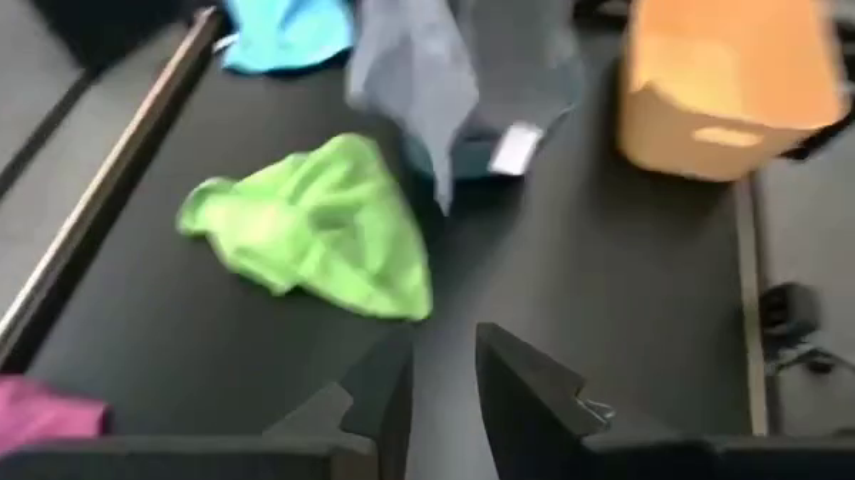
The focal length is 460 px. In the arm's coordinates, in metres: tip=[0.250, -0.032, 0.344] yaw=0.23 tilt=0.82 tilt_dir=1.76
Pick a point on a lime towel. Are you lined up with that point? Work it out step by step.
Lime towel: at (308, 227)
Where the gripper would land, going straight down: (400, 454)
Gap right in the picture ≈ -0.099 m
Gap up in the picture ≈ 0.215 m
Picture right, in the arm's axes = (cos(yaw), sin(yaw)) = (cos(0.23), sin(0.23)) = (0.974, 0.228)
Picture up, in the arm's axes = (-sin(yaw), cos(yaw)) = (-0.228, 0.974)
Move = gap right × picture right + gap up × picture up = -0.099 × (0.974, 0.228) + 0.215 × (-0.228, 0.974) = (-0.145, 0.187) m
New position = tip + move = (0.250, -0.032) + (-0.145, 0.187) = (0.105, 0.155) m
Length of the move = √((-0.145)² + 0.187²) = 0.237 m
Lined up (within 0.02 m)? 0.237 ≥ 0.02, so no
